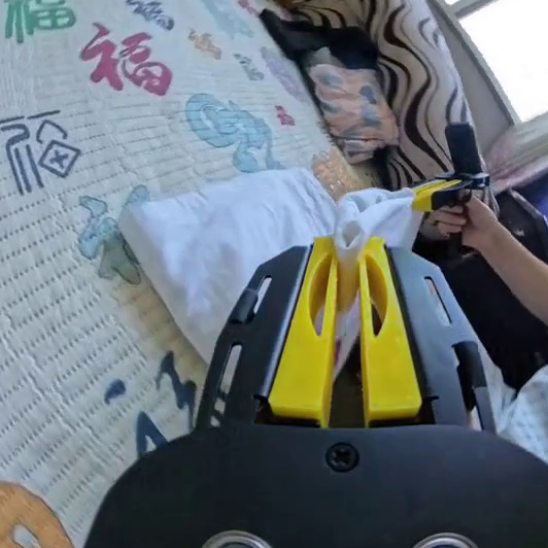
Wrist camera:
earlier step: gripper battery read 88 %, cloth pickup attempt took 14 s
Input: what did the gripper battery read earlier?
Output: 88 %
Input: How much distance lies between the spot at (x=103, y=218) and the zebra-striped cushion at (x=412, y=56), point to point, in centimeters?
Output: Roughly 75.3 cm in a straight line.
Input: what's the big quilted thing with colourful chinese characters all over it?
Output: a bedspread or quilt
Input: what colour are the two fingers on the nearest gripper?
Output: bright yellow
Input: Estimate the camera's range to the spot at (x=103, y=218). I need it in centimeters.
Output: 18.9 cm or so.
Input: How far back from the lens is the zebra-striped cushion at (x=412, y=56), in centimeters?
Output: That's 52.7 cm.
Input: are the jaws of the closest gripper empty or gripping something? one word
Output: gripping
